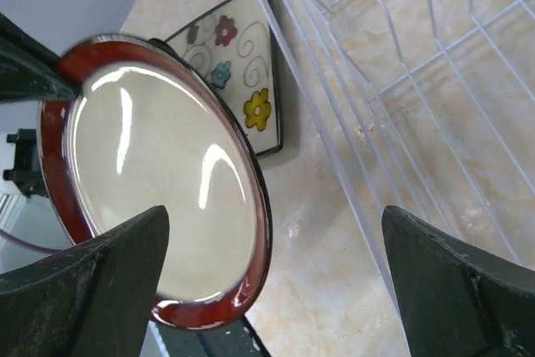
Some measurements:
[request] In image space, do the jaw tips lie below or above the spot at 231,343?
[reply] Above.
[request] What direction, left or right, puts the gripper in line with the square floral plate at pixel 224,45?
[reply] Left.
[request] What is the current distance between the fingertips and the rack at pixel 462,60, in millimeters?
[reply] 236 millimeters.
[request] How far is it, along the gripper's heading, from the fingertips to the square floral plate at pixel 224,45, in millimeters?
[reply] 330 millimeters.
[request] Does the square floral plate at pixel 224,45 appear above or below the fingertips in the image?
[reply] Above.
